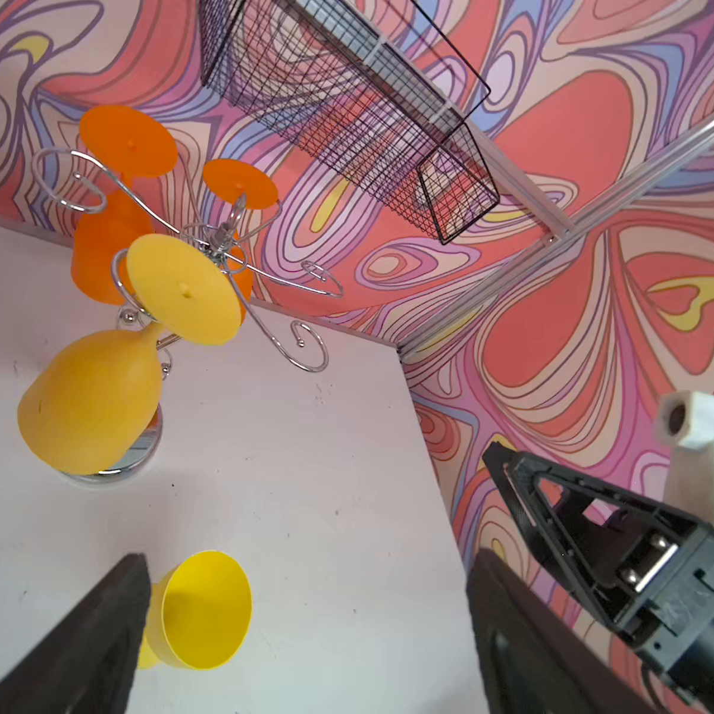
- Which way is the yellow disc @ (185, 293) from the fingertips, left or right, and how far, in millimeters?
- 68 millimeters left.
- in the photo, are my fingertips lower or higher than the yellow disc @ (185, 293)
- Lower.
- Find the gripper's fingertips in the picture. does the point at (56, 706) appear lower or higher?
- Lower.
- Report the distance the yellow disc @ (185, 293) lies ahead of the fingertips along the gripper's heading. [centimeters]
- 17.1 centimeters.
